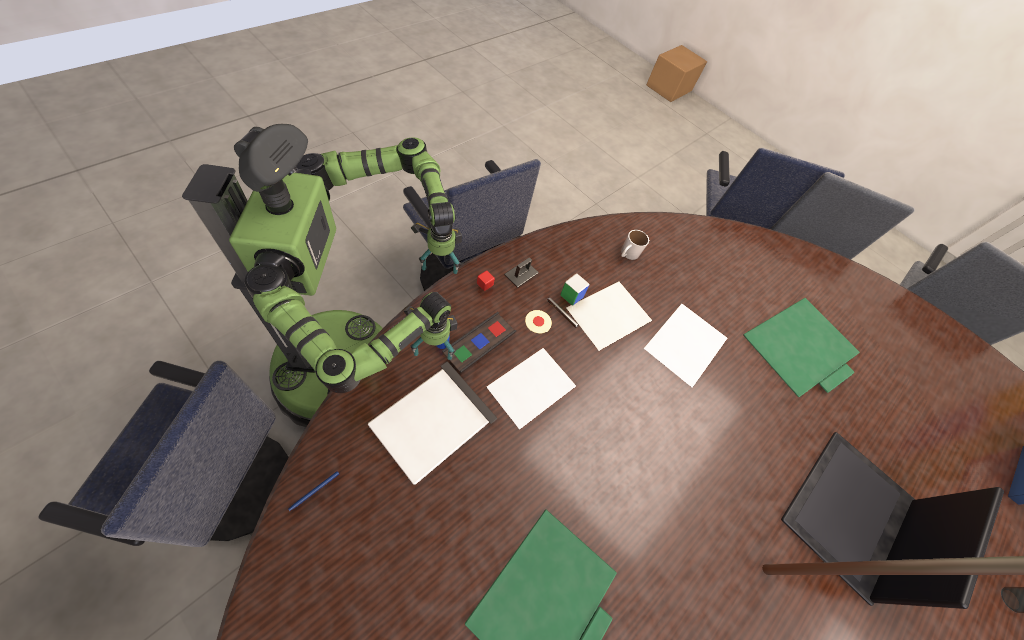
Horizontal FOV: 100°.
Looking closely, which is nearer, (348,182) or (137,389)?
(137,389)

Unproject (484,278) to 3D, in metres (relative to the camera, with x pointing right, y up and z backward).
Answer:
(-0.103, 0.156, -1.619)

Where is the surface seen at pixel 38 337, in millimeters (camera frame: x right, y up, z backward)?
(-2225, -82, -2023)

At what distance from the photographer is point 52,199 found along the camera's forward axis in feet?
7.899

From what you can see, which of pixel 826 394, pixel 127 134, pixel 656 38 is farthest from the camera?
pixel 656 38

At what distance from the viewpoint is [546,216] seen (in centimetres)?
293.5

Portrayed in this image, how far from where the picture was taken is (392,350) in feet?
3.412

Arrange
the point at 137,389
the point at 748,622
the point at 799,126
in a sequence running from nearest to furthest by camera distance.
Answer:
1. the point at 748,622
2. the point at 137,389
3. the point at 799,126

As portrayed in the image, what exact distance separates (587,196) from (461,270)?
1742 mm

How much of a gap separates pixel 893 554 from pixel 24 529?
3.088m

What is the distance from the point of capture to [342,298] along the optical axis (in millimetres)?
2375

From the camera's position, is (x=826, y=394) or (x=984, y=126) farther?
(x=984, y=126)

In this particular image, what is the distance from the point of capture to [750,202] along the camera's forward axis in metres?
2.294

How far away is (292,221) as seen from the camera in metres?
1.130

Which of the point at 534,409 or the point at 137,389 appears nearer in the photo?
the point at 534,409

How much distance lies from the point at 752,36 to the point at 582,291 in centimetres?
332.8

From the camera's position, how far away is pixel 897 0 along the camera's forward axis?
2808 mm

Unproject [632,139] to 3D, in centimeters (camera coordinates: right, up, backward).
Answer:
(98.8, 148.0, -353.0)

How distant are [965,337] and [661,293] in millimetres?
1430

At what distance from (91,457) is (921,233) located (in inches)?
210.75

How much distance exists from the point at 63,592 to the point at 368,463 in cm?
138.7

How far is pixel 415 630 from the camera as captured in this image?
109.3 cm

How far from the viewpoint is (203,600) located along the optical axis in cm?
163.3
